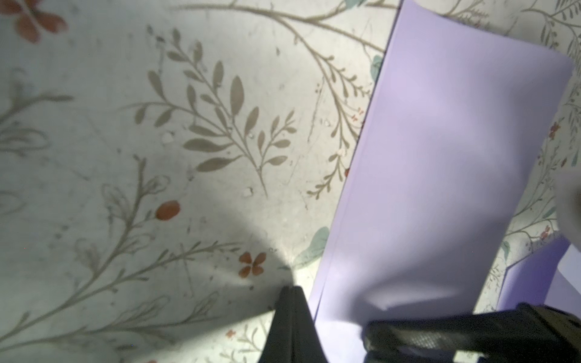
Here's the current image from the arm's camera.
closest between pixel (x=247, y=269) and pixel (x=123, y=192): pixel (x=123, y=192)
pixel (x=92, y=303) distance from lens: 6.8 cm
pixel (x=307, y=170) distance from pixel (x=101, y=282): 8.1 cm
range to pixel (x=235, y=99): 7.0 cm
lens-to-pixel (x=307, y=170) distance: 8.5 cm
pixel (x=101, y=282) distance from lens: 6.7 cm
